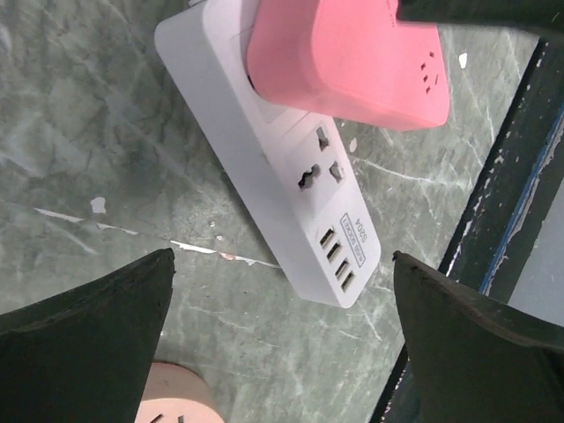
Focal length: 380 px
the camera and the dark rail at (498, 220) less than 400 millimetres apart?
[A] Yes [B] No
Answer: A
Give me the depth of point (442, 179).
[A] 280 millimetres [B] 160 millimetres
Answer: A
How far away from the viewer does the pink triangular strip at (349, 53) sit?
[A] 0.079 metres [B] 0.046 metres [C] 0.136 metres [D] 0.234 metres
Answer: C
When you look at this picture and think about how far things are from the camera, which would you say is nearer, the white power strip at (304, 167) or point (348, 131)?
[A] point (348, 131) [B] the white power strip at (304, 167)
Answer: B
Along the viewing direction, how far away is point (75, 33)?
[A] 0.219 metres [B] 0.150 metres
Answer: B
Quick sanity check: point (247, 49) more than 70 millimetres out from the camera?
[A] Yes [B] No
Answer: A
